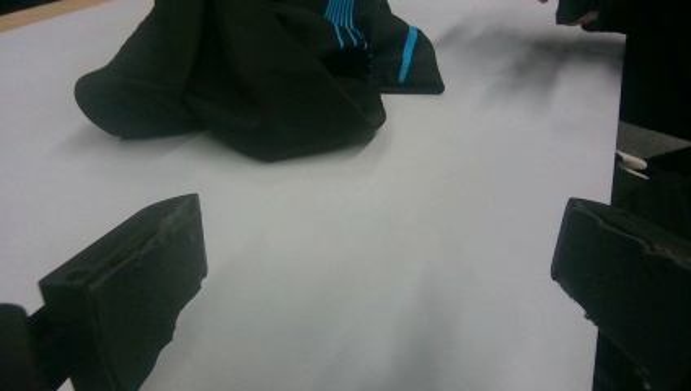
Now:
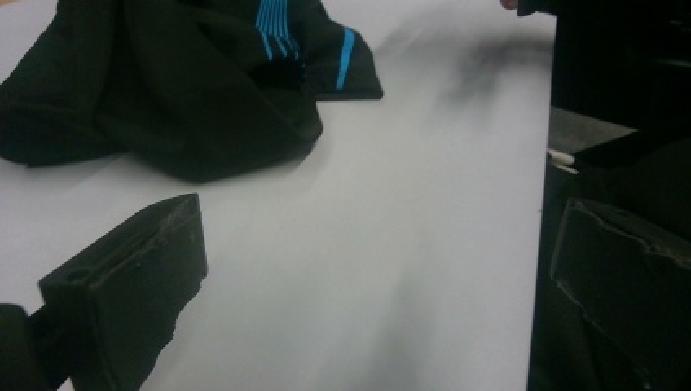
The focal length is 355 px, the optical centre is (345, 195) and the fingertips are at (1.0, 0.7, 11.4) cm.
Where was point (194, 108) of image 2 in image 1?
[270, 90]
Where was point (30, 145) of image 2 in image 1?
[125, 119]
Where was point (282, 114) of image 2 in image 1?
[351, 99]
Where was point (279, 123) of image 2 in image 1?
[347, 106]
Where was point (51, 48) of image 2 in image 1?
[150, 33]
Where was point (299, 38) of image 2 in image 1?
[365, 31]
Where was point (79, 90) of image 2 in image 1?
[171, 70]
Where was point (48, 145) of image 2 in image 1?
[140, 120]
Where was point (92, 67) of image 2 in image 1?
[183, 50]
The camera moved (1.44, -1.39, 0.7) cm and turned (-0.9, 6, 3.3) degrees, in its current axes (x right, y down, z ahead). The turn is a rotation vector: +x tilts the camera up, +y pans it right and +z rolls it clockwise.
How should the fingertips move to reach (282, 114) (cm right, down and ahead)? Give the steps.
Same point in image 1: (351, 99)
Lens distortion: small
Without the rotation = (351, 99) rotated by (0.9, -6, -3.3) degrees = (308, 93)
Shift in x = 308 - 282 = 26 px
Pixels from centre = 308 - 345 = -37 px
Depth = (focal length · move right - pixels from centre · move ahead) / shift = (355 · 1.44 - (-37) · 0.7) / 26 = (511.2 - (-25.9)) / 26 = 537.1 / 26 = 20.7 cm
Right of the camera = (x - centre x) · depth / focal length = (282 - 345) · 20.7 / 355 = -3.7 cm
Down from the camera = (y - centre y) · depth / focal length = (114 - 195) · 20.7 / 355 = -4.7 cm
Offset = (right, down, depth) - fingertips = (-3.7, -4.7, 20.7) - (1.0, 0.7, 11.4) = (-4.7, -5.4, 9.3) cm
Would closing now pinch that exact spot? no
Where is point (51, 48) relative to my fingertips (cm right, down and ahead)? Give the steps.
Same point in image 1: (150, 33)
Lens distortion: small
Without the rotation = (150, 33) rotated by (0.9, -6, -3.3) degrees = (87, 28)
Shift in x = 87 - 51 = 36 px
Pixels from centre = 87 - 345 = -258 px
Depth = (focal length · move right - pixels from centre · move ahead) / shift = (355 · 1.44 - (-258) · 0.7) / 36 = (511.2 - (-180.6)) / 36 = 691.8 / 36 = 19.2 cm
Right of the camera ≈ -16.1 cm
Down from the camera ≈ -8.1 cm
Offset = (right, down, depth) - fingertips = (-16.1, -8.1, 19.2) - (1.0, 0.7, 11.4) = (-17.1, -8.8, 7.8) cm
Would closing now pinch that exact spot? no
